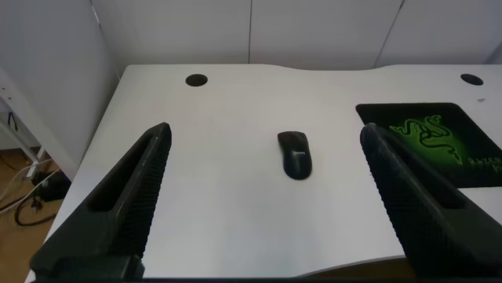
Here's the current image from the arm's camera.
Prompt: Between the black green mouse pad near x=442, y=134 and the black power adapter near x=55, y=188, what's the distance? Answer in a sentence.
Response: A straight line from the black green mouse pad near x=442, y=134 to the black power adapter near x=55, y=188 would be 1519 mm long.

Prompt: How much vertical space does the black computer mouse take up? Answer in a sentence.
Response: The black computer mouse rises 35 mm from the work surface.

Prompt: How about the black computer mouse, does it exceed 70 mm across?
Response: no

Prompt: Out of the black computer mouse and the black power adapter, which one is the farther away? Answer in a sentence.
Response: Between the black computer mouse and the black power adapter, the greater distance from the camera belongs to the black power adapter.

